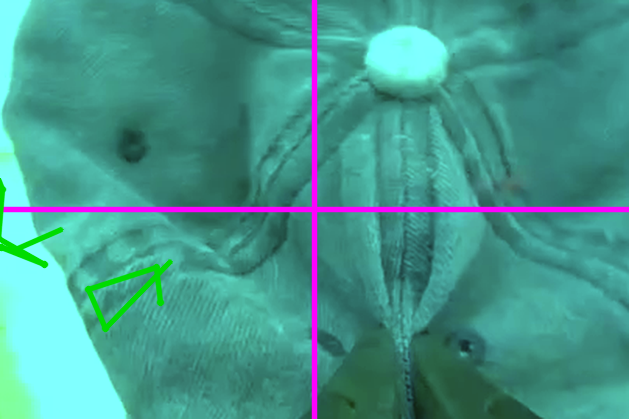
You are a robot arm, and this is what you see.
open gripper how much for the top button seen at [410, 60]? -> Edge to edge, the top button seen at [410, 60] spans 2.1 centimeters.
